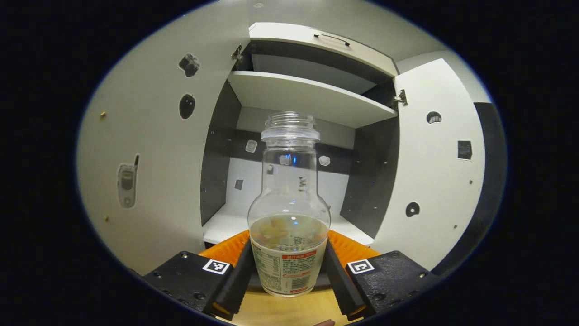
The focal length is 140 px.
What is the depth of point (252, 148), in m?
0.519
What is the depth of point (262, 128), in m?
0.521
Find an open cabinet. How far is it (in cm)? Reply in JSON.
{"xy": [312, 95], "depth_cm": 34.9}
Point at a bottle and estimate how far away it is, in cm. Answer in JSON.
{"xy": [289, 217], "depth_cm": 8.3}
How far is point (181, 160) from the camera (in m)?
0.172
